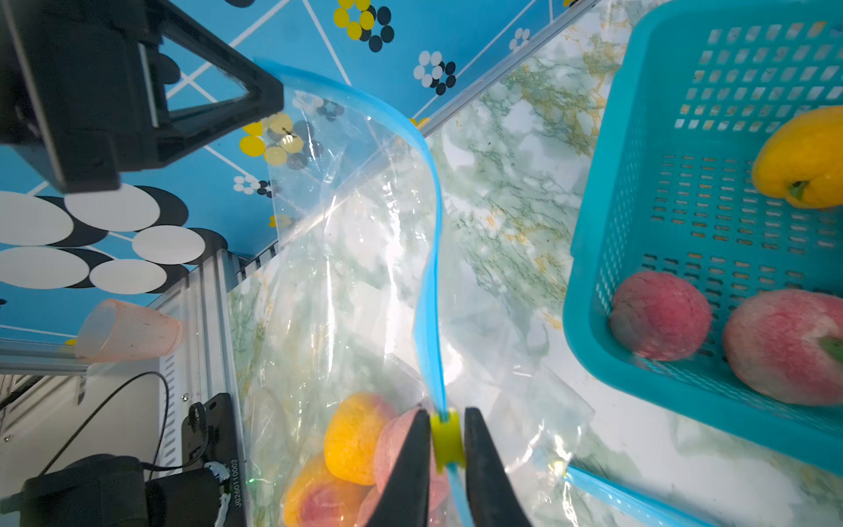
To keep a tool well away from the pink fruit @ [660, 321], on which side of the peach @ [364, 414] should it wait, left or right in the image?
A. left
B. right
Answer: A. left
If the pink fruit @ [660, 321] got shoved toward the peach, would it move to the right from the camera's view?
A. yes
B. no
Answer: B. no
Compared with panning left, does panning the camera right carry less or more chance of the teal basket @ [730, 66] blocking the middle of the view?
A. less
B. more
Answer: B. more
